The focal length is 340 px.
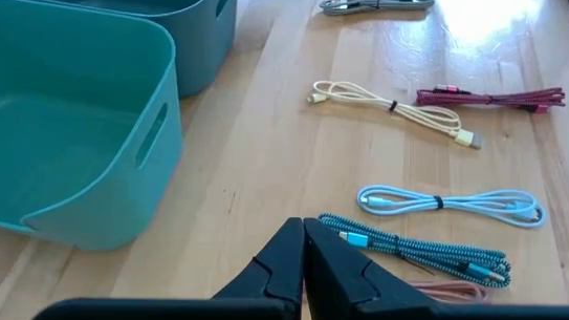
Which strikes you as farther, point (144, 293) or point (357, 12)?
point (357, 12)

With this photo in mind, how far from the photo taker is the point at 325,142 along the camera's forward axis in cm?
37.8

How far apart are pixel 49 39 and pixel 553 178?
531mm

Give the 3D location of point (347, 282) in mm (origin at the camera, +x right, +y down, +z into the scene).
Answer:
(12, 24, 65)

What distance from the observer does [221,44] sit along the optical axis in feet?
1.312

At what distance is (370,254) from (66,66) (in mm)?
356

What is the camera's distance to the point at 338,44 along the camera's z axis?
473 millimetres

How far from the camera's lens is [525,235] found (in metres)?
0.328

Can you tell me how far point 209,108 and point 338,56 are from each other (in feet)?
0.619

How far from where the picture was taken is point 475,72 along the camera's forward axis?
453 millimetres

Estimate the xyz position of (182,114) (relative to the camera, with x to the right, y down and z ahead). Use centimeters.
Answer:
(-11.8, -5.2, 38.9)

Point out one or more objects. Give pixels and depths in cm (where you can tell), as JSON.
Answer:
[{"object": "magenta cable", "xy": [491, 97]}, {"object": "pale blue cable", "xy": [451, 203]}, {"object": "table", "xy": [243, 148], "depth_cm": 36.7}, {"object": "grey cable", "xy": [375, 2]}, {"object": "cream cable", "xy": [390, 106]}]

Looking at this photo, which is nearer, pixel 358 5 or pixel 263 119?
pixel 263 119

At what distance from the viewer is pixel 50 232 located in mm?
212

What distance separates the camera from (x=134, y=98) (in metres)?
0.356

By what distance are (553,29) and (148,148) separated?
1.910 feet

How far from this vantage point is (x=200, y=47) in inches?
13.68

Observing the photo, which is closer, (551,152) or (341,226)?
(341,226)
